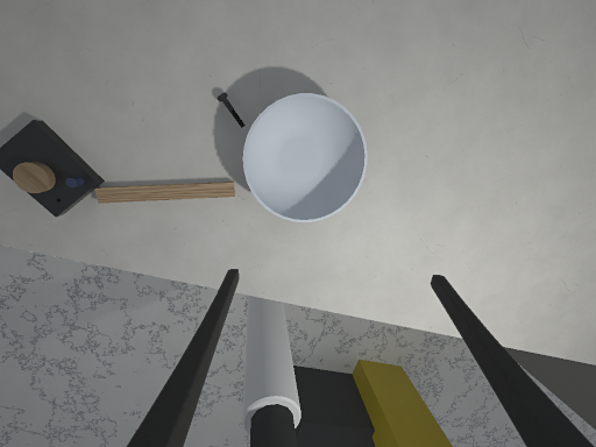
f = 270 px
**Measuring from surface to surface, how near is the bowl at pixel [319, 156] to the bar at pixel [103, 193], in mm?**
27 mm

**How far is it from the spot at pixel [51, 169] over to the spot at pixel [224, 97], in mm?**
190 mm

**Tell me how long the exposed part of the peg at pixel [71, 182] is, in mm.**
13 mm

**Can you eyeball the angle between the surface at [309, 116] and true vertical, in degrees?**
48°

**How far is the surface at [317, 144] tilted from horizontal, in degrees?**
2°

